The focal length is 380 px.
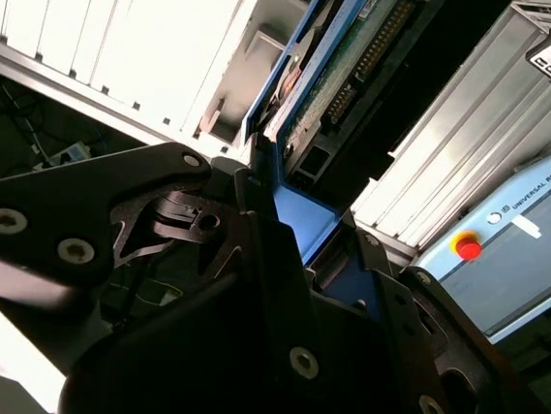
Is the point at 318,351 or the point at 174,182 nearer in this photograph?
the point at 318,351

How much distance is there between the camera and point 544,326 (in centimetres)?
182.9

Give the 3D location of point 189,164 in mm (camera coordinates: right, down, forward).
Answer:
(-24, -12, 107)

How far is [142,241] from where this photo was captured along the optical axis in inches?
4.03

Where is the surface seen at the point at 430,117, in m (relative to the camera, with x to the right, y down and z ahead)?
(0.191, -0.110, 0.476)

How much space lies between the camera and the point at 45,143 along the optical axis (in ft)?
4.46

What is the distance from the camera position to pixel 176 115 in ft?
1.53

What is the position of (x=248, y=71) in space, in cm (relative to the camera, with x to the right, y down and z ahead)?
(-3.1, -15.4, 43.2)

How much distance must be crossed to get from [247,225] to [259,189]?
2.3cm

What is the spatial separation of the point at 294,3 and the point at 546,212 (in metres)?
0.42

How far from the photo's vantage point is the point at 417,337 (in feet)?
0.29

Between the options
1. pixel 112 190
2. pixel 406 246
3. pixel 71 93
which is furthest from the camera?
pixel 406 246

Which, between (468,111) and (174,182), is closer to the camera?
(174,182)

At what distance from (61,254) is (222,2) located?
40.6 cm

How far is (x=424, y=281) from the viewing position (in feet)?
0.41

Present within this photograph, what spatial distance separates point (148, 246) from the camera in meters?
0.10

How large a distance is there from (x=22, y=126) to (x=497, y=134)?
146.2 cm

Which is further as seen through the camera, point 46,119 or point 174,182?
point 46,119

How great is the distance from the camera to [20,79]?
43.5 centimetres

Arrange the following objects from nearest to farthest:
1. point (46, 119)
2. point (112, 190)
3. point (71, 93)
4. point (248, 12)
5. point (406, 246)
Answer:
point (112, 190), point (248, 12), point (71, 93), point (406, 246), point (46, 119)

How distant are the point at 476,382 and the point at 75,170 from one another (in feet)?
0.36

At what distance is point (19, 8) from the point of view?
1.309 feet

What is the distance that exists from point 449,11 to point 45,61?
463 mm
